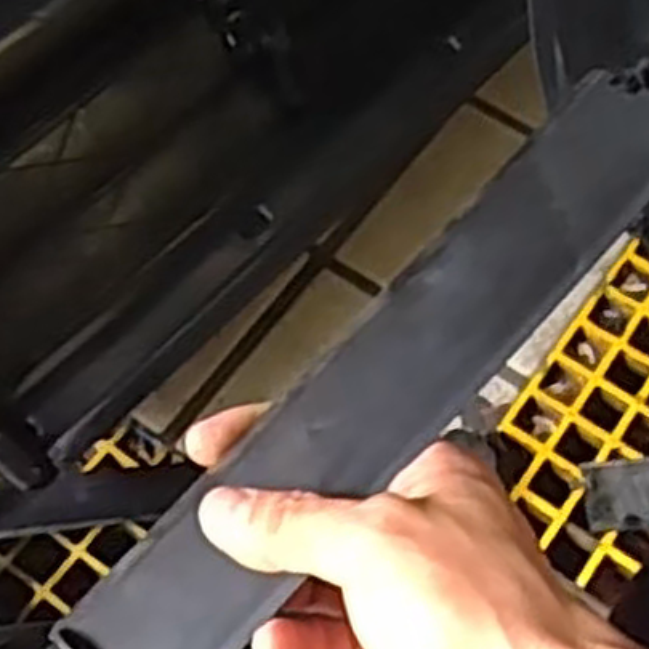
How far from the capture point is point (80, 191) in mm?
973

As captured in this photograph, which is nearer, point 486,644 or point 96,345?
point 486,644

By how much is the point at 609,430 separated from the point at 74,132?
1.568 feet

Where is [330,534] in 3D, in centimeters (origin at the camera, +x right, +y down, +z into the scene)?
(0.2, 6.2, 35.9)

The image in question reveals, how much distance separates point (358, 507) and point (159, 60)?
0.702 meters

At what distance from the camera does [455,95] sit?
41.99 inches

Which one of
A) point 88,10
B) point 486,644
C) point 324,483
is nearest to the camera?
point 486,644

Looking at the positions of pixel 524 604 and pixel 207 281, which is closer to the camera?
pixel 524 604

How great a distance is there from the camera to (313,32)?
1.025 m

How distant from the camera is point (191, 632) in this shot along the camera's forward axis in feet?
1.272

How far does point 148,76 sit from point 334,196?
0.583ft

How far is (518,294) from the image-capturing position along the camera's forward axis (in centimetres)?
41.7

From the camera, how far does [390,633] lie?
13.77 inches

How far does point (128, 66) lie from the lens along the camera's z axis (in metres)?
0.977

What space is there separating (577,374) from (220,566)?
631 millimetres

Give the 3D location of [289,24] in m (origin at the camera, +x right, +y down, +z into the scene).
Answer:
(-0.029, -0.247, 1.005)

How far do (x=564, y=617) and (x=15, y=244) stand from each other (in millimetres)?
673

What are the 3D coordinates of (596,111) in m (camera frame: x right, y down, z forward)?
(0.101, -0.079, 0.447)

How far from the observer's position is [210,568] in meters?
0.396

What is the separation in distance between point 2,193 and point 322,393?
55.9 cm

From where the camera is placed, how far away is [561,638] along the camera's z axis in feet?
1.107

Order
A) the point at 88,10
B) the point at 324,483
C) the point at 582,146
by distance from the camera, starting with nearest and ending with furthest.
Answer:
the point at 324,483
the point at 582,146
the point at 88,10

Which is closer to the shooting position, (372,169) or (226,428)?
(226,428)
